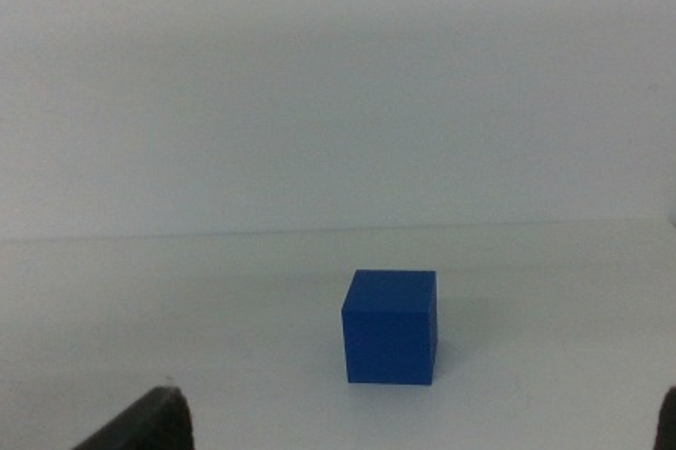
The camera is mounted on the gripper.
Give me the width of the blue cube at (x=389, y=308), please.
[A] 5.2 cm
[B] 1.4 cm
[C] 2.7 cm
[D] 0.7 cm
[A]
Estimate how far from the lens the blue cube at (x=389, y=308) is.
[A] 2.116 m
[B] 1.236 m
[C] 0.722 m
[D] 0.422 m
[D]
